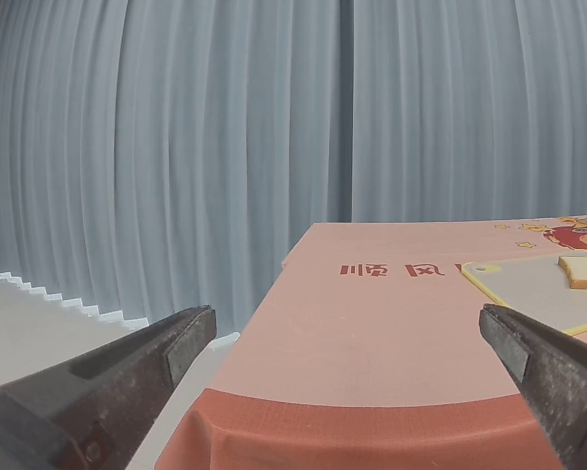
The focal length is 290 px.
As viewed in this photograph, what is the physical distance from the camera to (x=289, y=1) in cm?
98.7

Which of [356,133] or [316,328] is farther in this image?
[356,133]

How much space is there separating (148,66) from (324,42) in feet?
2.92

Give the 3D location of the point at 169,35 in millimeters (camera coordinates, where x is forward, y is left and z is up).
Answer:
(1149, 649, 930)

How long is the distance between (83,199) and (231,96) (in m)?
1.05

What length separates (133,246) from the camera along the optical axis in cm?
145.8

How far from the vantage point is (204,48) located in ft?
3.68

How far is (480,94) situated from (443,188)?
44.4cm

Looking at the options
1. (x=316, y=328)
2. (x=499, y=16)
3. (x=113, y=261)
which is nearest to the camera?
(x=316, y=328)

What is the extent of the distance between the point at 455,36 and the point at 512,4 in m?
0.38

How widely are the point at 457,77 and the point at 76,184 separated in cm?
205.7

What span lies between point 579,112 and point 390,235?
4.212 feet

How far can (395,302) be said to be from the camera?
301 millimetres

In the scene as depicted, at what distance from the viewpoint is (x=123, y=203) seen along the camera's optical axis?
1411 mm

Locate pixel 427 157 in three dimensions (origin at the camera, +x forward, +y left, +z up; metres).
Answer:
(1.092, -0.562, 0.314)

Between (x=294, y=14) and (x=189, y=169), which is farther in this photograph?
(x=189, y=169)

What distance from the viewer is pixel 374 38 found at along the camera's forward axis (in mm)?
981

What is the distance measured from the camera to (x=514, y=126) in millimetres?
944

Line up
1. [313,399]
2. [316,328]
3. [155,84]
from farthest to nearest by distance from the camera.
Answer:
[155,84]
[316,328]
[313,399]

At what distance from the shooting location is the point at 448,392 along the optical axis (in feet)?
0.55

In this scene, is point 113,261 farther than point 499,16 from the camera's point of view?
Yes

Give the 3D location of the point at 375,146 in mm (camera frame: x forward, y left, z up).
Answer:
(1091, -332, 354)

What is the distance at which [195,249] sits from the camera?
1.40 m
